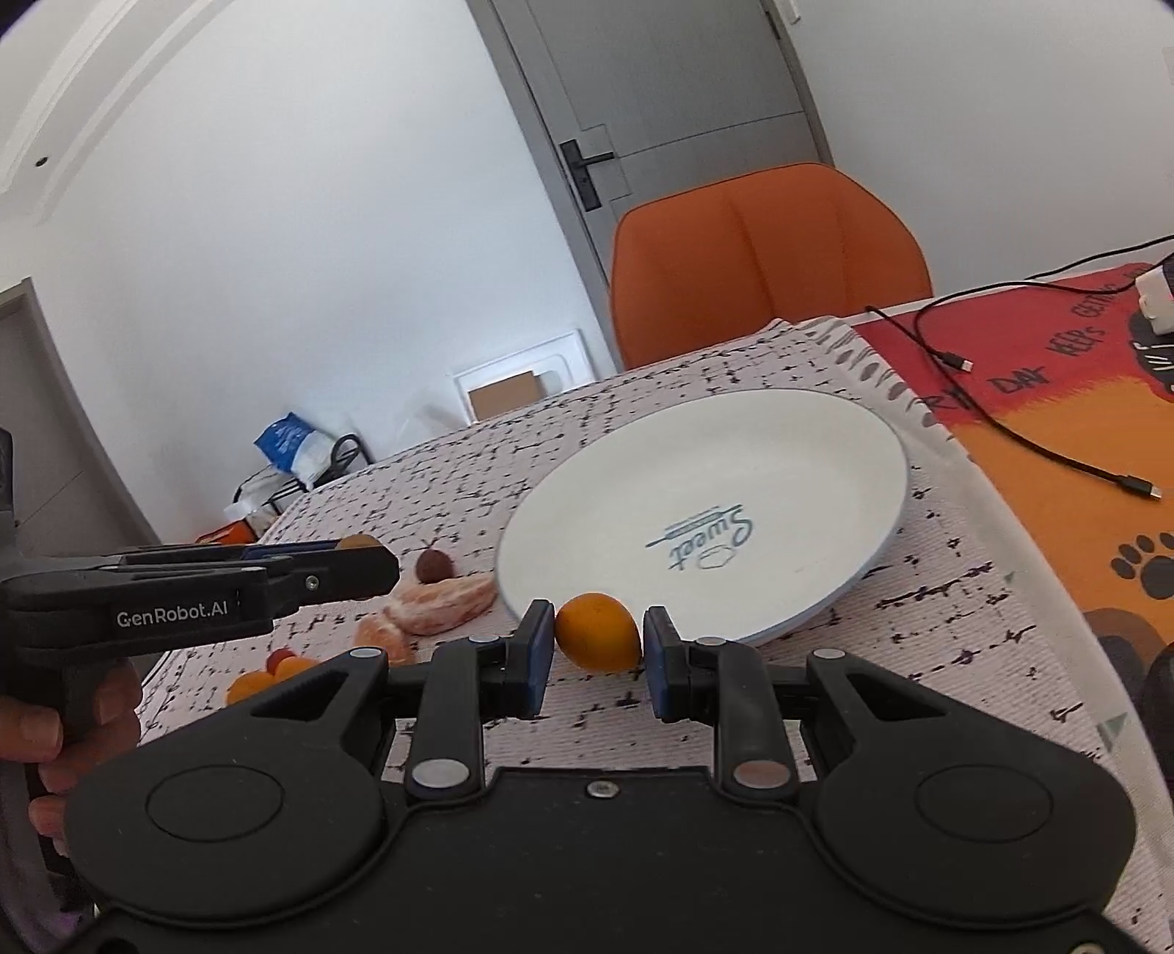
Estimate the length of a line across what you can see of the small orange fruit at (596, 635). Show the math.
Actual size ≈ 2.0 cm
Edges: (591, 592), (602, 672)
Size in the image = √((602 - 591)² + (672 - 592)²) = 81 px
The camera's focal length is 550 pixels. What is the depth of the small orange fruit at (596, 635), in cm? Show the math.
Distance from the camera = focal length × actual size / size in the image = 550 × 2.0 / 81 = 13.6 cm
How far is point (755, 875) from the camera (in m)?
0.04
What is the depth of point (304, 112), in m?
1.36
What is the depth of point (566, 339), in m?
1.75
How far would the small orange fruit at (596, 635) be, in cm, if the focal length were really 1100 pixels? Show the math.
Distance from the camera = focal length × actual size / size in the image = 1100 × 2.0 / 81 = 27.2 cm
